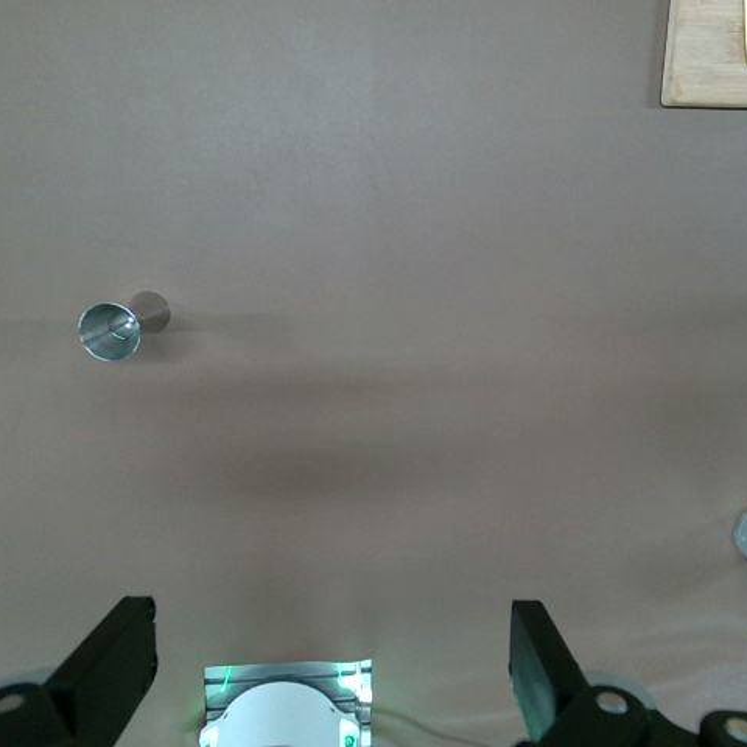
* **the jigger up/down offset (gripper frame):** up by 8 centimetres
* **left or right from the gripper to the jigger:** left
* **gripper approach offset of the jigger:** 34 centimetres
